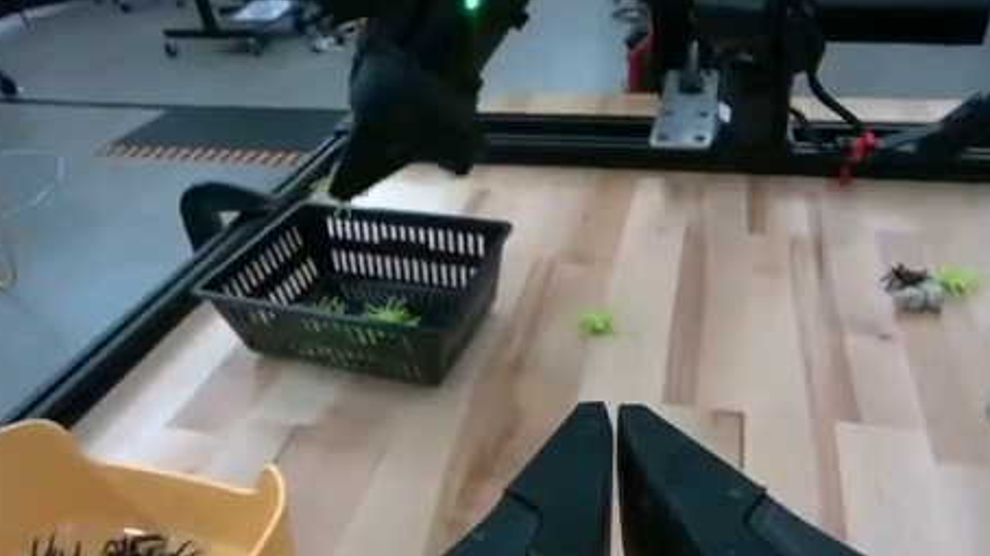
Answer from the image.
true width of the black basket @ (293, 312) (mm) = 158
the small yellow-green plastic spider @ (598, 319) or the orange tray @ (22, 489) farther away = small yellow-green plastic spider
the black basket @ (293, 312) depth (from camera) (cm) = 38
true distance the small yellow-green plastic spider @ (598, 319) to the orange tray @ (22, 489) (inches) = 12
